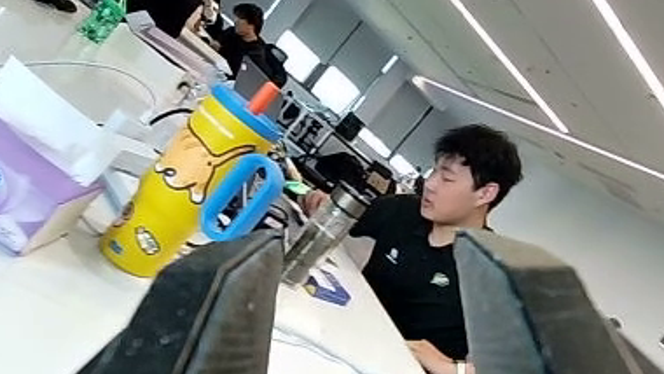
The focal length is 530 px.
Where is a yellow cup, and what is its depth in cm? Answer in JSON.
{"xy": [189, 184], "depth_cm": 46.1}
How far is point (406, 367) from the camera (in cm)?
81.8
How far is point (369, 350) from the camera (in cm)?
75.8
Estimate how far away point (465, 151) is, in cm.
110.8
